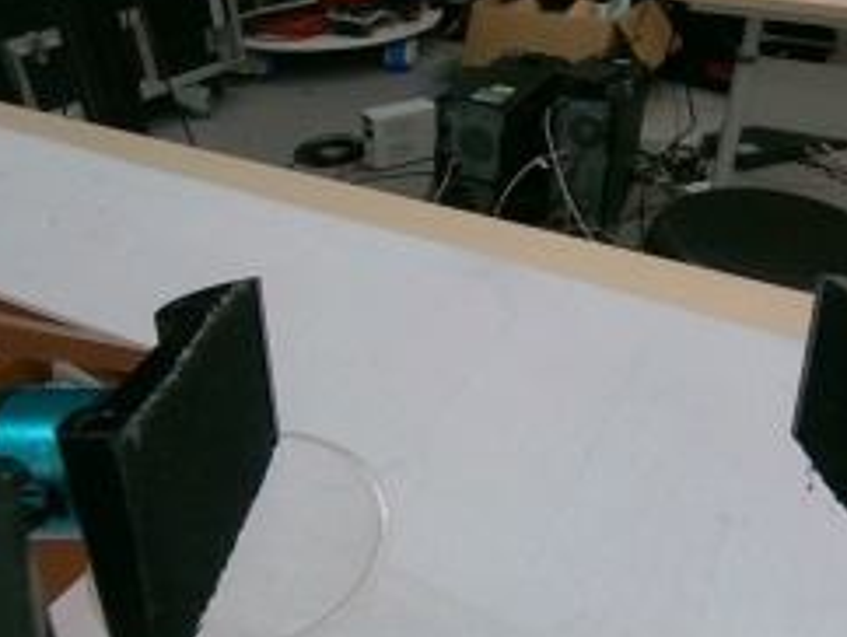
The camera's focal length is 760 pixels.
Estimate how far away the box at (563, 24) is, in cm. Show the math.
True span ~ 70.6 cm
Edges: (471, 23), (670, 27)
Apparent span = sqrt((670 - 471)**2 + (27 - 23)**2) = 199 px
Depth = focal length * true span / apparent span = 760 * 70.6 / 199 = 269.6 cm
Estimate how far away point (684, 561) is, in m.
0.29
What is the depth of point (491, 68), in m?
1.87
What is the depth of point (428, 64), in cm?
300.2
